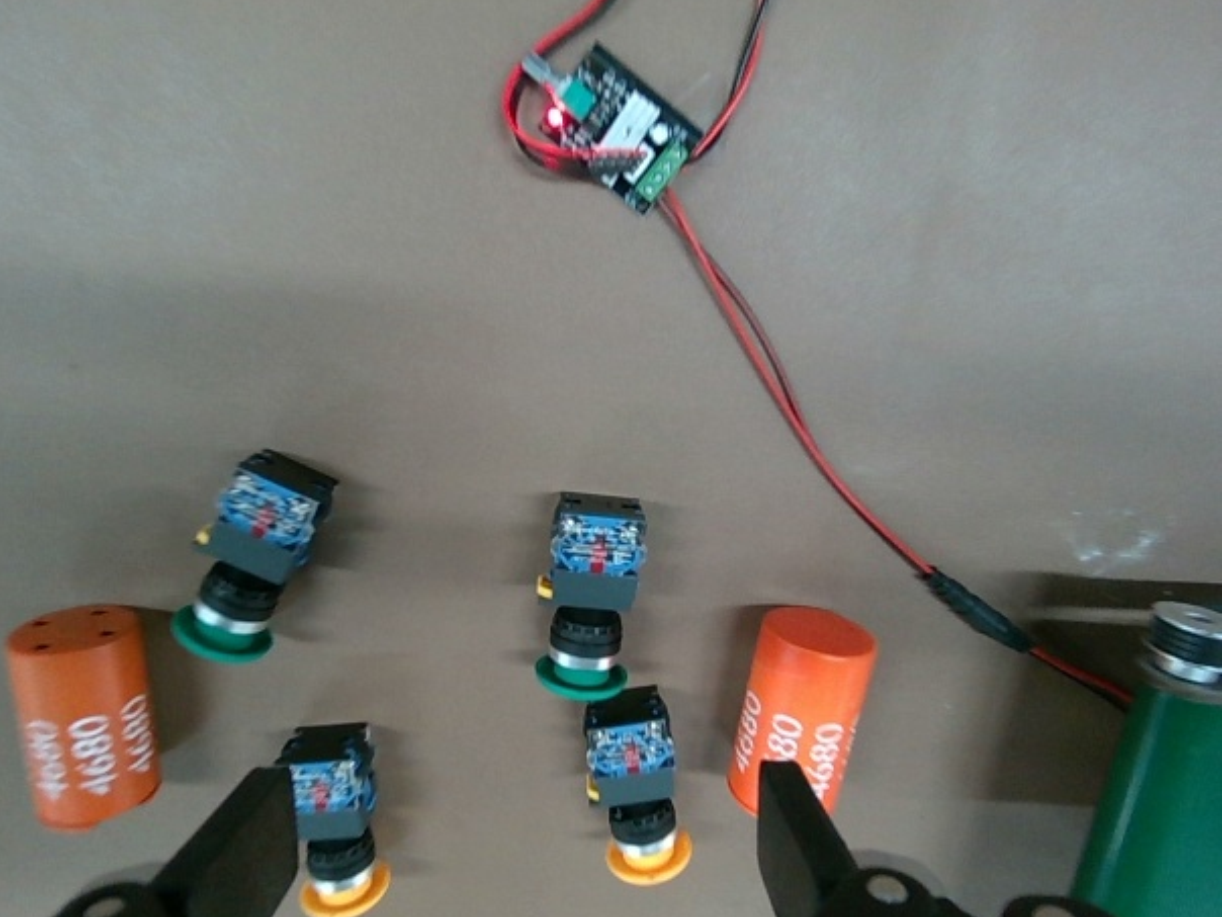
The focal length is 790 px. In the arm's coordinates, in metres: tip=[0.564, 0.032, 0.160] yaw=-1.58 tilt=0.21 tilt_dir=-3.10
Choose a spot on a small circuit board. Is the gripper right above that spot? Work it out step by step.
Small circuit board: pixel (612, 116)
Where the gripper would land: (549, 533)
Offset right in the picture ≈ 0.026 m
Offset up in the picture ≈ 0.149 m
Picture right, in the arm's axes = (cos(yaw), sin(yaw)) = (cos(-1.58), sin(-1.58)) = (-0.009, -1.000)
Picture up, in the arm's axes = (-sin(yaw), cos(yaw)) = (1.000, -0.009)
Move = offset right × picture right + offset up × picture up = 0.026 × (-0.009, -1.000) + 0.149 × (1.000, -0.009) = (0.149, -0.027) m
New position = tip + move = (0.564, 0.032) + (0.149, -0.027) = (0.713, 0.005) m
Distance to move = √(0.149² + (-0.027)²) = 0.151 m
Lined up (within 0.02 m)? 0.151 ≥ 0.02, so no
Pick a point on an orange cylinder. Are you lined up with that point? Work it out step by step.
Orange cylinder: pixel (77, 658)
Where the gripper would land: (549, 533)
Offset right in the picture ≈ -0.182 m
Offset up in the picture ≈ -0.042 m
Picture right, in the arm's axes = (cos(yaw), sin(yaw)) = (cos(-1.58), sin(-1.58)) = (-0.009, -1.000)
Picture up, in the arm's axes = (-sin(yaw), cos(yaw)) = (1.000, -0.009)
Move = offset right × picture right + offset up × picture up = -0.182 × (-0.009, -1.000) + (-0.042) × (1.000, -0.009) = (-0.040, 0.182) m
New position = tip + move = (0.564, 0.032) + (-0.040, 0.182) = (0.524, 0.214) m
Distance to move = √((-0.040)² + 0.182²) = 0.186 m
Lined up (within 0.02 m)? 0.186 ≥ 0.02, so no
